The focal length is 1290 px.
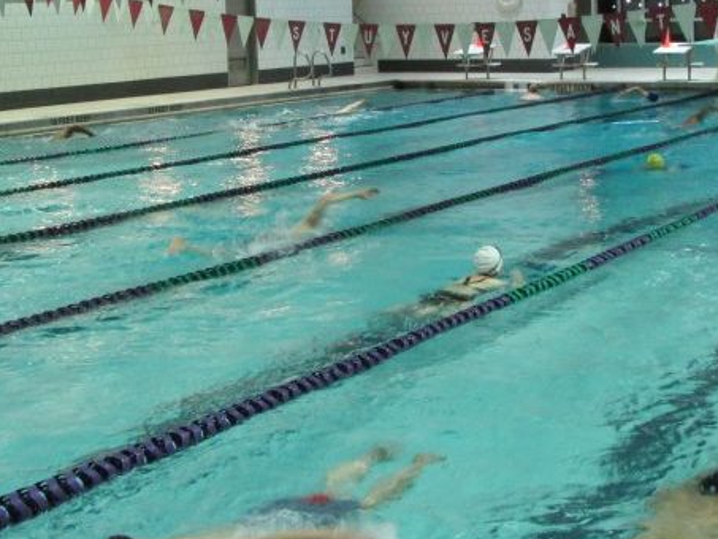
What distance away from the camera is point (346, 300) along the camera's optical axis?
6.27 metres

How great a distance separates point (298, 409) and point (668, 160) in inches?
282

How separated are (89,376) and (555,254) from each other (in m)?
3.05

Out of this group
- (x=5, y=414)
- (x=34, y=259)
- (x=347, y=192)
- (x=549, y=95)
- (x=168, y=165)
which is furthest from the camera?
(x=549, y=95)

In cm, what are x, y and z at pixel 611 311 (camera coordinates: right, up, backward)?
(115, -19, -589)

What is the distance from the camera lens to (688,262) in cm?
685

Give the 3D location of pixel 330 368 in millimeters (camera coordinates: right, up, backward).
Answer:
(-110, -381, -4984)

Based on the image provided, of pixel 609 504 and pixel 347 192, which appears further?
pixel 347 192

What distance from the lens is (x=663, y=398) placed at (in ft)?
15.1

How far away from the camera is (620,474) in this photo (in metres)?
3.90

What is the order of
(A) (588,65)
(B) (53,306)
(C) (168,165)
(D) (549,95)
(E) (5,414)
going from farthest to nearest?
(A) (588,65) → (D) (549,95) → (C) (168,165) → (B) (53,306) → (E) (5,414)

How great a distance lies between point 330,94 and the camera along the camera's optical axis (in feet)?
63.5

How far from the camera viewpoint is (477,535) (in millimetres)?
3512

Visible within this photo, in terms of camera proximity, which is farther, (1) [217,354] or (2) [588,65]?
(2) [588,65]

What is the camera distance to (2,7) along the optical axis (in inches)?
621

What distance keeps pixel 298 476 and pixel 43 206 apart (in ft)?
19.0

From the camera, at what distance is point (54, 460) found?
4.20 m

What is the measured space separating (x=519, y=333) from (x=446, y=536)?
2141mm

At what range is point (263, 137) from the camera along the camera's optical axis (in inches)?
544

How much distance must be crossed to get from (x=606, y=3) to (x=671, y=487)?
66.6ft

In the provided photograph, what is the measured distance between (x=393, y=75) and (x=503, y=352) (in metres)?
17.4

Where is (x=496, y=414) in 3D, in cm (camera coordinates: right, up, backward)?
(48, -51, -454)

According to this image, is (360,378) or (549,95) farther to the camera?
(549,95)
